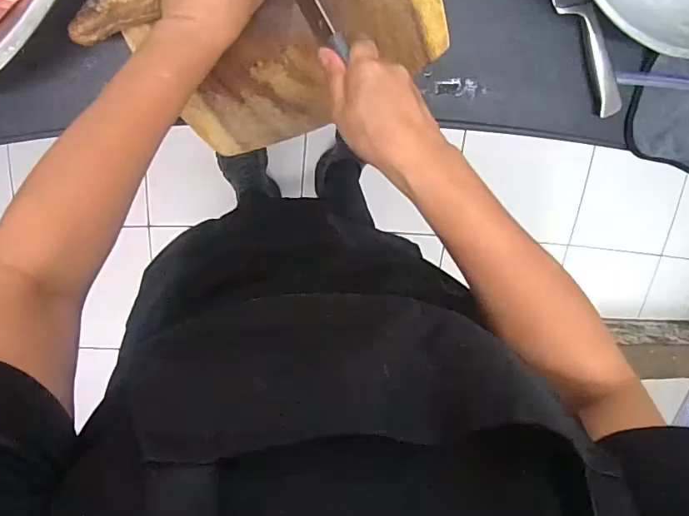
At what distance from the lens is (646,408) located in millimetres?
290

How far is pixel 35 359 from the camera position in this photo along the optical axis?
0.699 feet

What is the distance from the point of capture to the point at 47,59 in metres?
0.44

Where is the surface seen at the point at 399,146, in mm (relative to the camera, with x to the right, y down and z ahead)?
(37, -77, 344)

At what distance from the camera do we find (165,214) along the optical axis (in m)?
1.31

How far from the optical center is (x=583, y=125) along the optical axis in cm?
53.2

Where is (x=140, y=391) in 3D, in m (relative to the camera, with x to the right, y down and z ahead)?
(-0.091, 0.058, 0.210)

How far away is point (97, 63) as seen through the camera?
44.9 cm

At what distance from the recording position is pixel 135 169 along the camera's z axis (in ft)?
1.03

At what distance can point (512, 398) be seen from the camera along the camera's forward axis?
0.648 feet

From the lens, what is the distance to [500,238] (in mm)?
322
